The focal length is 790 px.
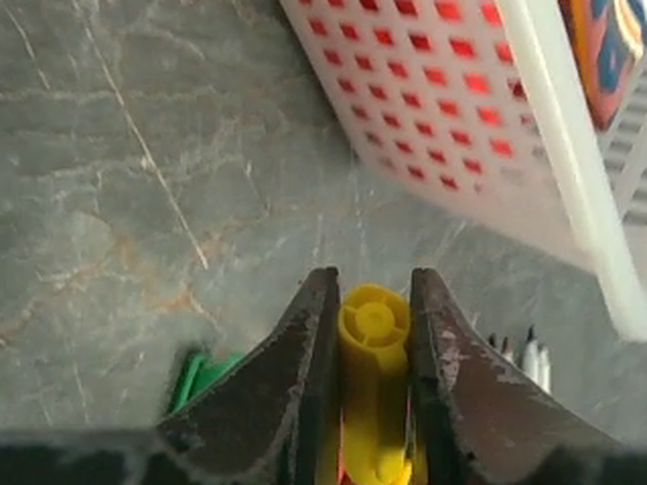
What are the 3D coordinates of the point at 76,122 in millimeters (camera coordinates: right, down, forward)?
(-58, -29, 191)

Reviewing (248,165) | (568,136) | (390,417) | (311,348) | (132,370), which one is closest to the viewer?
(311,348)

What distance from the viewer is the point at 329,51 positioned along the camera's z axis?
225 mm

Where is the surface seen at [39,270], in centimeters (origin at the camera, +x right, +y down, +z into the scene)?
(-6.5, 0.6, 18.8)

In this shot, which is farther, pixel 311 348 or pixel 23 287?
pixel 23 287

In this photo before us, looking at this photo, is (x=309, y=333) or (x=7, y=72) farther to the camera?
(x=7, y=72)

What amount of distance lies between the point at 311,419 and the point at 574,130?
0.334 ft

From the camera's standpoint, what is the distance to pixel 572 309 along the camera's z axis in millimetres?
441

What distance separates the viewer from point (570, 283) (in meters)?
0.435

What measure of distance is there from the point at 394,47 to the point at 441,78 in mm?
16

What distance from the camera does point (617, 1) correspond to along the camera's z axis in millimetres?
248

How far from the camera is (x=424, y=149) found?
0.226 m

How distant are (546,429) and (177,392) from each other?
0.159 m

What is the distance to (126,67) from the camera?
200mm

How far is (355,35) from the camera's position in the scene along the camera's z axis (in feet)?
0.685

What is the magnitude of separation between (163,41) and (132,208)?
0.144 ft

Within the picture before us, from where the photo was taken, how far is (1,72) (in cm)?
17.6

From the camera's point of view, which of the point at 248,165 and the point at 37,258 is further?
the point at 248,165

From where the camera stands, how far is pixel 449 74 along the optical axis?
19.0 centimetres

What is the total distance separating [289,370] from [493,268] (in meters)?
0.279

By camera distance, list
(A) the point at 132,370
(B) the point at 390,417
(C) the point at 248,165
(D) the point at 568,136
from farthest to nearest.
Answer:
(C) the point at 248,165, (A) the point at 132,370, (D) the point at 568,136, (B) the point at 390,417

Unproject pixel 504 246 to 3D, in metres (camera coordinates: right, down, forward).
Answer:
(0.085, 0.002, 0.368)

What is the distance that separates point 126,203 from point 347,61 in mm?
72
